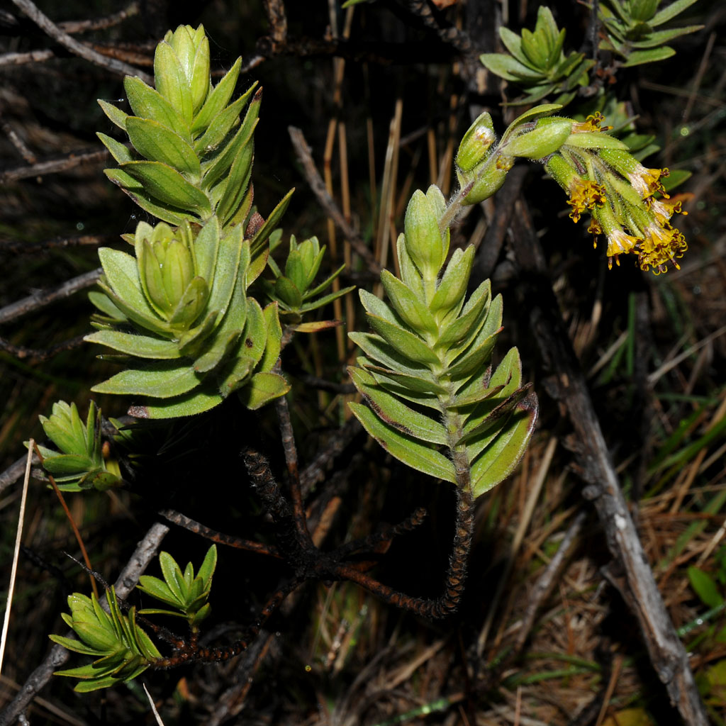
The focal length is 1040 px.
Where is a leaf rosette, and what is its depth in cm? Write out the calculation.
Position in the image: (189, 141)
Edges: (161, 42), (252, 252)
Apparent span = √((252 - 161)² + (252 - 42)²) = 229 px
Physical span ≈ 7.3 cm
Depth = focal length × physical span / apparent span = 1040 × 7.3 / 229 = 33.2 cm
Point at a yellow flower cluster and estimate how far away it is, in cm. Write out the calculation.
Position in the image: (620, 201)
Edges: (568, 144), (678, 268)
Apparent span = √((678 - 568)² + (268 - 144)²) = 166 px
Physical span ≈ 5.6 cm
Depth = focal length × physical span / apparent span = 1040 × 5.6 / 166 = 35.1 cm
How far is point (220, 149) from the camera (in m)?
0.347
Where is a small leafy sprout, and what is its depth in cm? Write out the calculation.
Position in the image: (539, 62)
Edges: (502, 40), (587, 83)
Apparent span = √((587 - 502)² + (83 - 40)²) = 95 px
Physical span ≈ 4.2 cm
Depth = focal length × physical span / apparent span = 1040 × 4.2 / 95 = 46.0 cm
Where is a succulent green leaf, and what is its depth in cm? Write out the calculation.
Position in the image: (152, 382)
Edges: (91, 389), (198, 377)
Apparent span = √((198 - 91)² + (389 - 377)²) = 108 px
Physical span ≈ 3.3 cm
Depth = focal length × physical span / apparent span = 1040 × 3.3 / 108 = 31.8 cm
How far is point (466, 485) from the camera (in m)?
0.346
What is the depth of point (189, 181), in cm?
33.7
